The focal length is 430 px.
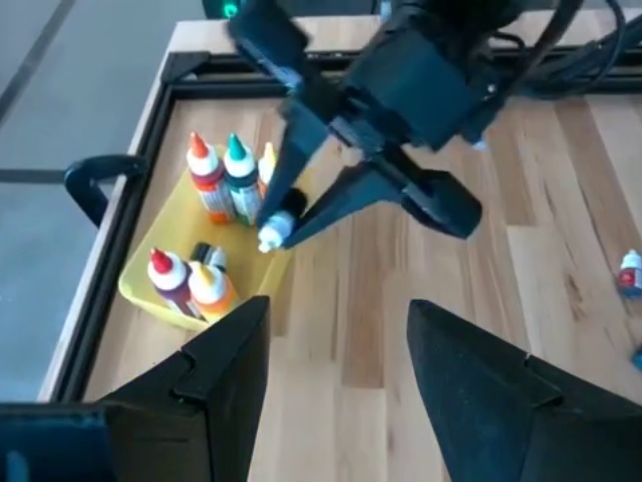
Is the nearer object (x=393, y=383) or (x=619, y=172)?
(x=393, y=383)

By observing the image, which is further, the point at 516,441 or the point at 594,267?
the point at 594,267

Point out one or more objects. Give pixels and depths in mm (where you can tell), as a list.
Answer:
- tray (145,289)
- dark bottle (277,224): 268 mm

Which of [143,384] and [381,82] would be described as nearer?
[143,384]

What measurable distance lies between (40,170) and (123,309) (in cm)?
162.1

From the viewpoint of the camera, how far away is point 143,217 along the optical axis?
49.3 centimetres

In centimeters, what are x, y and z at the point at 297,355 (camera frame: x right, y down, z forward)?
(-2.2, 10.8, 40.6)

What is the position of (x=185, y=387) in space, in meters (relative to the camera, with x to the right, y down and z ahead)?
(-0.019, 0.021, 0.061)

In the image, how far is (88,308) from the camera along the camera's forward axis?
1.394ft

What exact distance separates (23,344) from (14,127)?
3.541ft

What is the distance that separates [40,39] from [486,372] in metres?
2.841

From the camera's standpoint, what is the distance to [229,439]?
0.067m

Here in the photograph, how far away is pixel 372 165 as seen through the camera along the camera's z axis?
0.864 feet

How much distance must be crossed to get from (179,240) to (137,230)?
2.49 inches

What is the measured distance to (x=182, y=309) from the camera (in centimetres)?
37.6

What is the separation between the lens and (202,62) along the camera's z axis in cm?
60.8

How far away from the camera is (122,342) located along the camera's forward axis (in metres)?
0.420

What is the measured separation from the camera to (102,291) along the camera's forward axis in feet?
1.425
